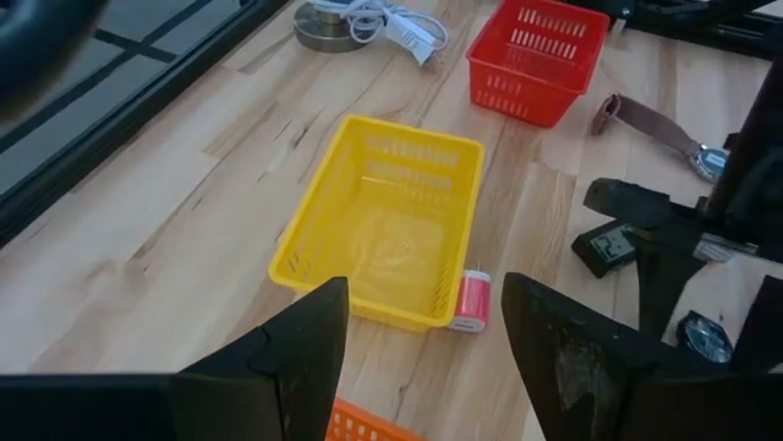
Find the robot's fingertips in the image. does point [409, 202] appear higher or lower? higher
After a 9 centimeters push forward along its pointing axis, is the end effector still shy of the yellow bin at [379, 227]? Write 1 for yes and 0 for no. 1
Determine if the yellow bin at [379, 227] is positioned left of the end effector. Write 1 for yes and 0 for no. 1
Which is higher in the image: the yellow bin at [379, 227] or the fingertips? the yellow bin at [379, 227]
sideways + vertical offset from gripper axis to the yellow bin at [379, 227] 2.3 centimeters left; 5.8 centimeters down
